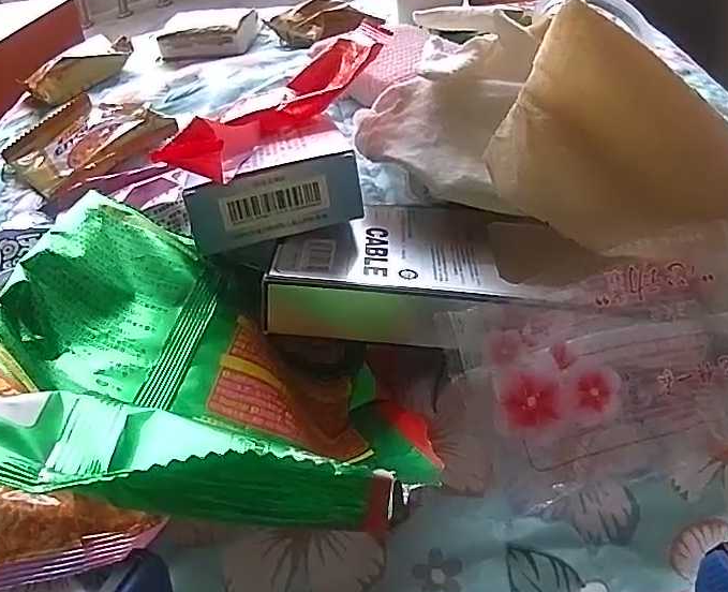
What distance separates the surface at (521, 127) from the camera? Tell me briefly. The camera sees the surface at (521, 127) at a depth of 0.271 metres.
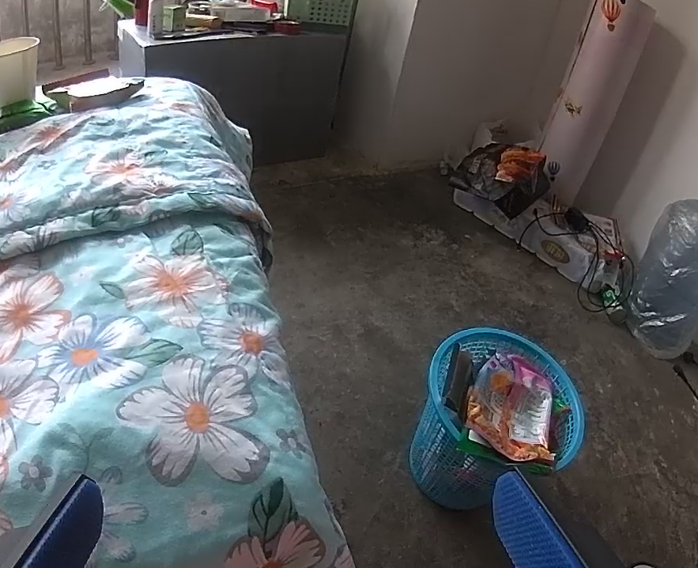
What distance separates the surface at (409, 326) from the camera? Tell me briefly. The camera sees the surface at (409, 326) at a depth of 1.026 metres.
